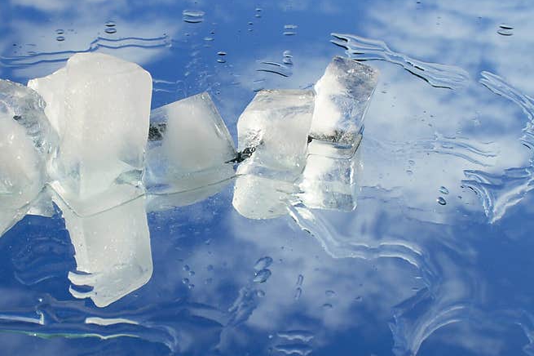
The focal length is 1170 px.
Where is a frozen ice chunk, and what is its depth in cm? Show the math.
Position in the image: (98, 130)
Edge pixels: (98, 53), (98, 211)
Size in the image = 211 − 53 = 158 px
Real size ≈ 4.5 cm
Depth = focal length × real size ÷ size in the image = 1170 × 4.5 ÷ 158 = 33.3 cm
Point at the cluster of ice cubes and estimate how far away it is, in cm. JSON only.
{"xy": [143, 157], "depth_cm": 33.7}
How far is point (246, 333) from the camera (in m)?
0.302
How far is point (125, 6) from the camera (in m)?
0.416
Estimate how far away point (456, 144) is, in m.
0.358
